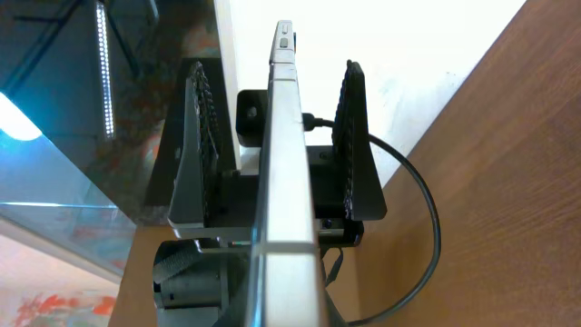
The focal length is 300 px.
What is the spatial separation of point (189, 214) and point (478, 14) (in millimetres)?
433

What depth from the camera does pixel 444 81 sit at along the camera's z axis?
473 mm

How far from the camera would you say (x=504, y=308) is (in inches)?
14.52

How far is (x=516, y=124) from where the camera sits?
0.36 metres

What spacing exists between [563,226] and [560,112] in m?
0.12

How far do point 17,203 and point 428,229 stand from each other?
1.11m

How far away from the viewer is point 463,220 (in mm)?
457

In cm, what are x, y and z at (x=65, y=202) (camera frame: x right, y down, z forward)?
(-69.8, 12.4, 91.7)

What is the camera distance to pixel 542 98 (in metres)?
0.33

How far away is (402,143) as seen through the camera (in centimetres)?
62.0

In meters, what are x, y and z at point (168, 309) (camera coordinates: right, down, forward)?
(-0.094, 0.115, 0.230)

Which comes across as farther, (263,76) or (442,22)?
(263,76)

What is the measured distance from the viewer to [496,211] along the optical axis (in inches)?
15.40

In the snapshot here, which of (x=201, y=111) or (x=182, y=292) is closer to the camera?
(x=201, y=111)

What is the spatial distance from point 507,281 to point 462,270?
86mm

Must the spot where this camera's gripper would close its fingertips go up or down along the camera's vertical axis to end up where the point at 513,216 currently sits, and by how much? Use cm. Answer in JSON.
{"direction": "down", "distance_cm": 3.2}

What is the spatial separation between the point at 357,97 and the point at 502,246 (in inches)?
14.47

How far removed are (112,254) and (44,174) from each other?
49.3cm

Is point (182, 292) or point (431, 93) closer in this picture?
point (182, 292)

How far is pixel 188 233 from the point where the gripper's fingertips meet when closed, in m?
0.08

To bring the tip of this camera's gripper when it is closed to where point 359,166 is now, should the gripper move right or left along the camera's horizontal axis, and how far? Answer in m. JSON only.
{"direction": "right", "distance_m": 0.037}

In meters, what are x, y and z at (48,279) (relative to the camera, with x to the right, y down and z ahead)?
(-0.981, 0.479, 1.197)

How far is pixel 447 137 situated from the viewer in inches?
20.15

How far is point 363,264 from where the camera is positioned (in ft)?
2.97

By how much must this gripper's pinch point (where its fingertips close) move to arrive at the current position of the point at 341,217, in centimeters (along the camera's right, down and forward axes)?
(3.5, 0.0, 9.5)

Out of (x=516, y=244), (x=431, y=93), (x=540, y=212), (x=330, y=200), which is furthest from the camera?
(x=431, y=93)

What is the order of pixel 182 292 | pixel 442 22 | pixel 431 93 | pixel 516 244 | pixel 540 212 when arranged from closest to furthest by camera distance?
pixel 182 292
pixel 540 212
pixel 516 244
pixel 442 22
pixel 431 93
